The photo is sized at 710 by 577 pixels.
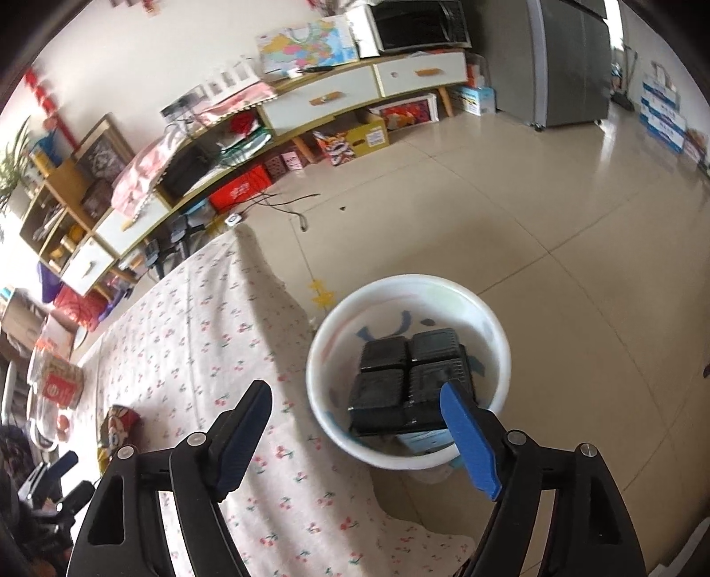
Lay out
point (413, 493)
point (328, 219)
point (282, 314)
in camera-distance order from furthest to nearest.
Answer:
point (328, 219), point (413, 493), point (282, 314)

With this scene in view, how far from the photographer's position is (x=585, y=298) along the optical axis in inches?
19.57

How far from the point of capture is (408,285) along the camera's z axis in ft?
0.94

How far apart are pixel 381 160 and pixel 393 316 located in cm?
89.2

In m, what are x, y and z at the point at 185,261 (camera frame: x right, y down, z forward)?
(-0.298, -0.089, 0.405)

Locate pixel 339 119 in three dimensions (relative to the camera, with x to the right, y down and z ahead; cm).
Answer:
(-8.0, -88.3, 102.2)

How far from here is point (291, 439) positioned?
0.22m

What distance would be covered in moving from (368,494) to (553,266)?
0.66m

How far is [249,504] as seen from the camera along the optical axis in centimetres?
19.4

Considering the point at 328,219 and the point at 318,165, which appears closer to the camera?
the point at 328,219

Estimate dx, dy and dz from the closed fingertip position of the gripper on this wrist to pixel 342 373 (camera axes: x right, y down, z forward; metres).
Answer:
(-0.017, 0.030, 0.170)

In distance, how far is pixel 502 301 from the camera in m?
0.56

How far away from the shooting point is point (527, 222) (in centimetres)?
65.0

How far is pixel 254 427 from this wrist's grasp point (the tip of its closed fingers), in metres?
0.06

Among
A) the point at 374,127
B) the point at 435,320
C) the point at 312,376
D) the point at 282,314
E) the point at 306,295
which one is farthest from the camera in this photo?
the point at 374,127

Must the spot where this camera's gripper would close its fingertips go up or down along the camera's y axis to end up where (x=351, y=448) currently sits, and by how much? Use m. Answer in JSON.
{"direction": "down", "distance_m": 0.077}

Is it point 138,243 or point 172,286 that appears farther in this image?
point 138,243

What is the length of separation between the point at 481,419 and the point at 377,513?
0.798 ft

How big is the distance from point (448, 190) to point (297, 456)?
851mm

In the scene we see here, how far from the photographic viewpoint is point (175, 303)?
1.186 feet

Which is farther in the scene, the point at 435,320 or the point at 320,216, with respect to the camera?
the point at 320,216

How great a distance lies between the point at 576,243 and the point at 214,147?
1.40 meters

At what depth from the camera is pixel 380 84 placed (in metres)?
0.84

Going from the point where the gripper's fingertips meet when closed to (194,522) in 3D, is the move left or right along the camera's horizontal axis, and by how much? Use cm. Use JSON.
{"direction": "left", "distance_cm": 3.7}

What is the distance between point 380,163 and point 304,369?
3.112 ft

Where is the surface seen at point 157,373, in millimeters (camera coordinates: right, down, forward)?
(-280, 85, 305)

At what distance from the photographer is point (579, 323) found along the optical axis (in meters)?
0.48
